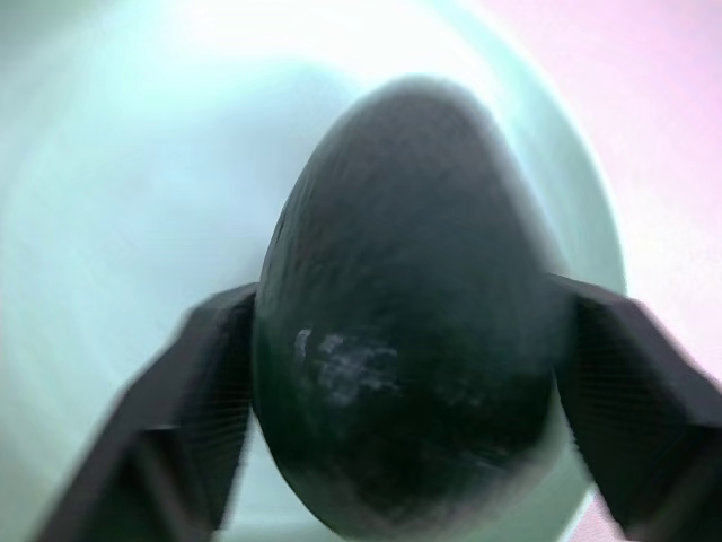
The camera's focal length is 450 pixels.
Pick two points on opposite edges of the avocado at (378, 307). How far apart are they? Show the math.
True size ≈ 5.6 cm
Opposite edges: (255, 307), (571, 307)
Size in the image = 571 − 255 = 316 px
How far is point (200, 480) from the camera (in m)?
0.06
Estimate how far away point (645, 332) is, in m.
0.07
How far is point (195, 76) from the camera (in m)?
0.13
